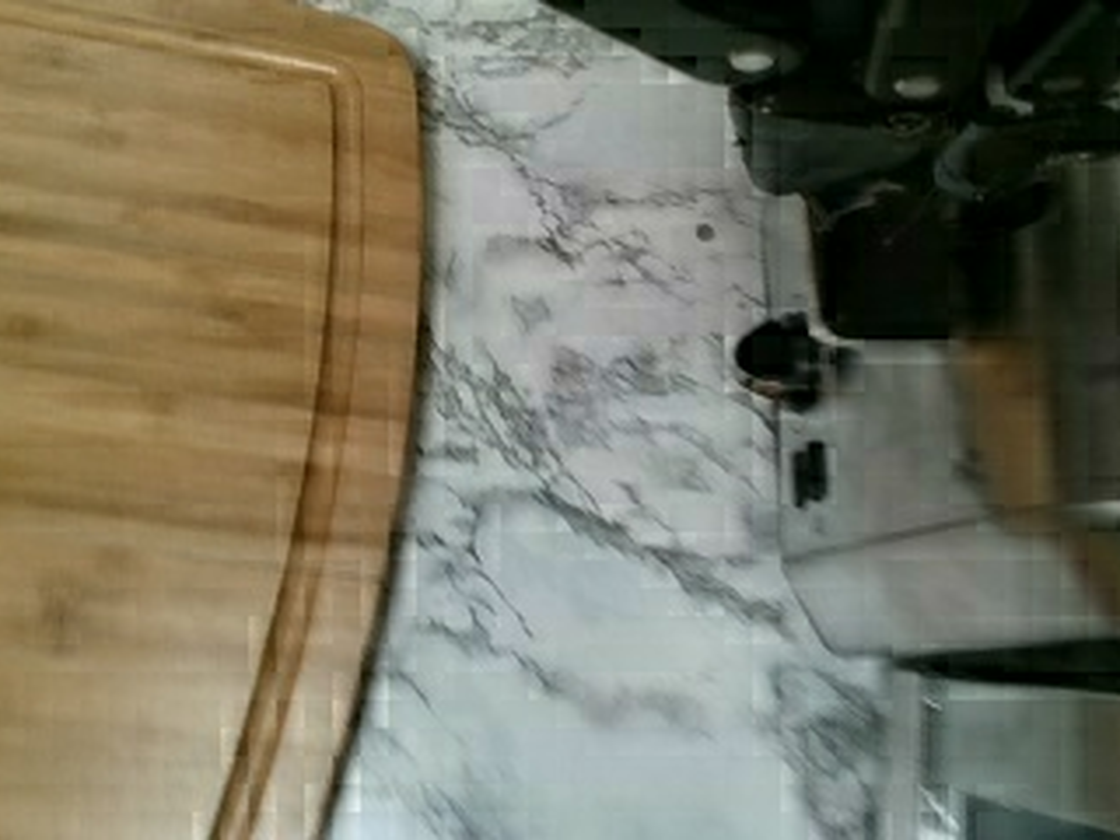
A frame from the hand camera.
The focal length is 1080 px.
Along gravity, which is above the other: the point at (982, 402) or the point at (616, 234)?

The point at (982, 402)

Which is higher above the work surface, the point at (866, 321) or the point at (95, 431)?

The point at (866, 321)

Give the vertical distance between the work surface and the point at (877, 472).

9.9 centimetres

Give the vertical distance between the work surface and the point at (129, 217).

1.9 centimetres

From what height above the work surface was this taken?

33.1 centimetres

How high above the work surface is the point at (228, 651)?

1.9 centimetres

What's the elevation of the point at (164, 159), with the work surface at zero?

1.9 centimetres

